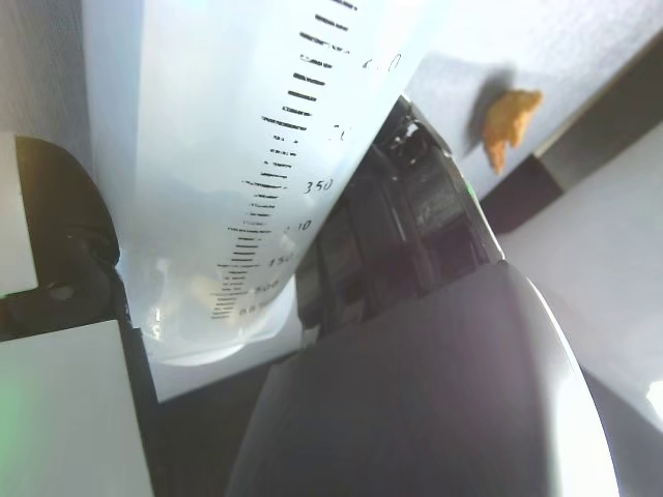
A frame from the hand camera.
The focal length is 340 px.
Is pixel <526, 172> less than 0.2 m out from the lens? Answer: no
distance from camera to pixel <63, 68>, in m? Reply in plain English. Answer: The distance from the camera to pixel <63, 68> is 0.106 m.
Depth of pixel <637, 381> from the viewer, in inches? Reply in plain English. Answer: The range from the camera to pixel <637, 381> is 18.5 in.
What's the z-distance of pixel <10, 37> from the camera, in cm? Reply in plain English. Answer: The z-distance from the camera to pixel <10, 37> is 9.2 cm.
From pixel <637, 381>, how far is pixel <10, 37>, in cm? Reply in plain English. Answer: The distance from pixel <637, 381> to pixel <10, 37> is 66.2 cm.
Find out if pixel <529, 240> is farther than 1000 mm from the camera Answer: no
